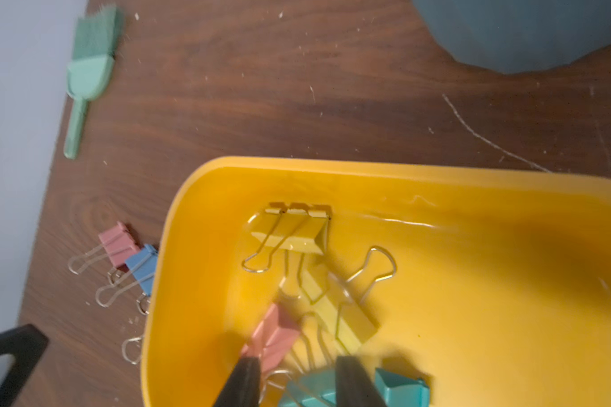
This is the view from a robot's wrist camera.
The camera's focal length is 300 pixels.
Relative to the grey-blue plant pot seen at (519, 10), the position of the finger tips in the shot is lower.
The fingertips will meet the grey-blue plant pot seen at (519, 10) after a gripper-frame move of 0.079 m right, 0.098 m up and 0.058 m forward.
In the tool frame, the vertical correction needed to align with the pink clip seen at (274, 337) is 0.070 m down.
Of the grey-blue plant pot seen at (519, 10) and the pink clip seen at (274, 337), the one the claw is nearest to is the pink clip.
